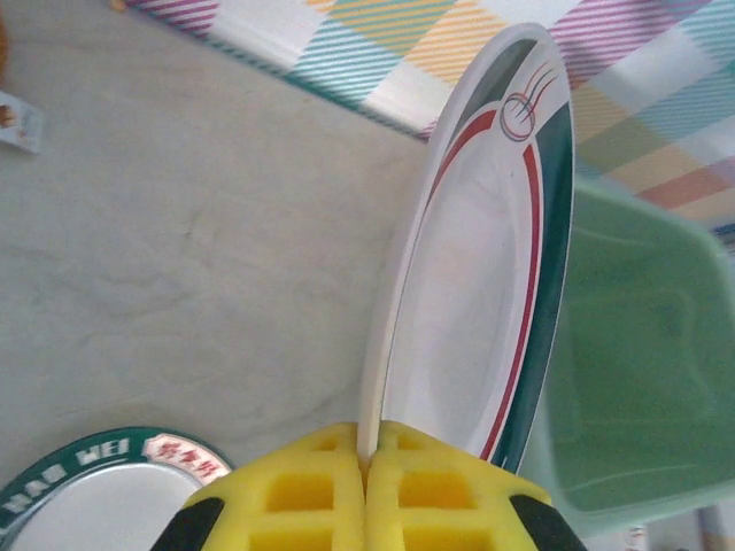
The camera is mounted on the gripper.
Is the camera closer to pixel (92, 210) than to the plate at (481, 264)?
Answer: No
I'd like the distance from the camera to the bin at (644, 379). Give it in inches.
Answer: Approximately 21.2 in
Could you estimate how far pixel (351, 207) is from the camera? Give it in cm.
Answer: Approximately 47.3 cm
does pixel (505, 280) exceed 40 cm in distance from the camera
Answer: No
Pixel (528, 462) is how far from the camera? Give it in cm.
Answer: Approximately 26.5 cm
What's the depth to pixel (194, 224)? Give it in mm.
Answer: Approximately 379 mm
